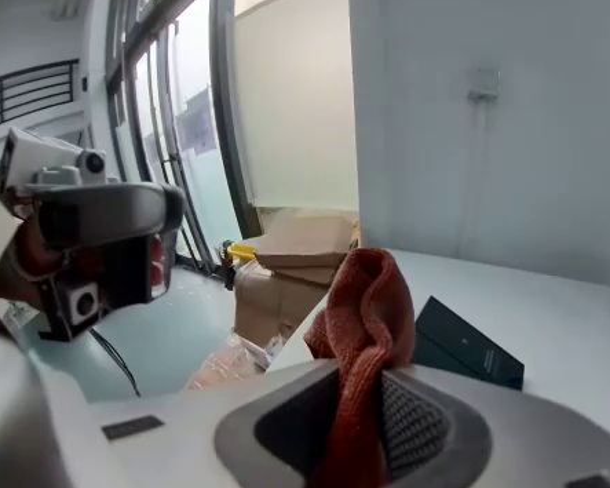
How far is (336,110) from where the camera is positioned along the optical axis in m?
0.86

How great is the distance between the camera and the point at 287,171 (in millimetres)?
1153

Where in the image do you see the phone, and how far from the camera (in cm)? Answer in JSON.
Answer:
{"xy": [464, 345], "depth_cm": 19.7}

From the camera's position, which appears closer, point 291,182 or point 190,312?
point 291,182

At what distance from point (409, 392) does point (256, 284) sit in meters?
0.67

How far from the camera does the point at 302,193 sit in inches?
45.58

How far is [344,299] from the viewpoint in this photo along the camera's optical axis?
10.4 cm

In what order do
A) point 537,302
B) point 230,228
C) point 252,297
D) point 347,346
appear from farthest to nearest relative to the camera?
point 230,228 > point 252,297 > point 537,302 > point 347,346

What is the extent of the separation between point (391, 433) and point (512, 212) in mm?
681

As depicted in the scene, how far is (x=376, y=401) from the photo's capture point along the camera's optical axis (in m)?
0.08

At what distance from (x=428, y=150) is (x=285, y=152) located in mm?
788

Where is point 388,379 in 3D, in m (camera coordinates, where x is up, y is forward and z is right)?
(-0.059, 0.074, 0.034)

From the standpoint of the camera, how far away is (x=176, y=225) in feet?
0.37

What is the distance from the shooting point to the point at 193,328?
1.56 meters

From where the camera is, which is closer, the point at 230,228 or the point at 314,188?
the point at 314,188

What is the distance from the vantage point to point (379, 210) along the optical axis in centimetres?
63.9

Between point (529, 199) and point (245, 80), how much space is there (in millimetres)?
1443

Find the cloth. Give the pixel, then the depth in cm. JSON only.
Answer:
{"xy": [362, 319], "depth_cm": 9.6}

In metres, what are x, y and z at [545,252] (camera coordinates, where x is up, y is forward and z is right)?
(-0.013, 0.378, 0.731)
